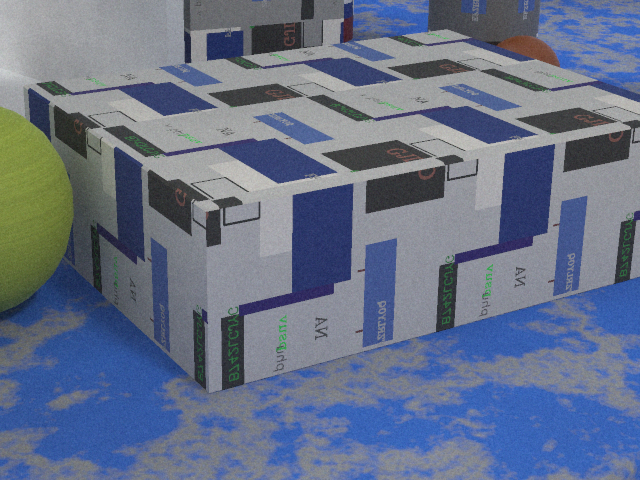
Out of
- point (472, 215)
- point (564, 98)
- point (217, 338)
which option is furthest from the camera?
point (564, 98)

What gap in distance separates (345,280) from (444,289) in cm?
4.1

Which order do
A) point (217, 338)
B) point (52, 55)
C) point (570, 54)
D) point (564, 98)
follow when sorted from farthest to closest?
point (570, 54)
point (52, 55)
point (564, 98)
point (217, 338)

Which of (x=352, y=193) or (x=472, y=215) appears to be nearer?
(x=352, y=193)

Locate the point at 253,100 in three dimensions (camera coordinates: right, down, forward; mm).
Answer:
(-24, -51, 478)

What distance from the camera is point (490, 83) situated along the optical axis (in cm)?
50.5

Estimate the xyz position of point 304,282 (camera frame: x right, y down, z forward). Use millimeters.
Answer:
(-5, 13, 401)

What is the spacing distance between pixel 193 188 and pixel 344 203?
1.83 inches

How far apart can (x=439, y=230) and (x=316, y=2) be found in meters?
0.249

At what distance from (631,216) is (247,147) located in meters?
0.144

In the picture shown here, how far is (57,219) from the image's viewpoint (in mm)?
426

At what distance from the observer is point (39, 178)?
1.375 feet

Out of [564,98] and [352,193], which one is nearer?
[352,193]

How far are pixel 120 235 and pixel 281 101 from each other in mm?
83

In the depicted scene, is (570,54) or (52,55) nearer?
(52,55)

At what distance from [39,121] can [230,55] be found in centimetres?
16.7

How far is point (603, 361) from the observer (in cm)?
42.1

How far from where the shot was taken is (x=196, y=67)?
20.47 inches

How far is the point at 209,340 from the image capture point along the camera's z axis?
390mm

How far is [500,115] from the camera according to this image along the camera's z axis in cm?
46.5

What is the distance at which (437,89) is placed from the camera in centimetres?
49.5

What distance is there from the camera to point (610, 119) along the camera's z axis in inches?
18.20

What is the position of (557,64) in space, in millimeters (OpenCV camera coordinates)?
(121, -89, 665)
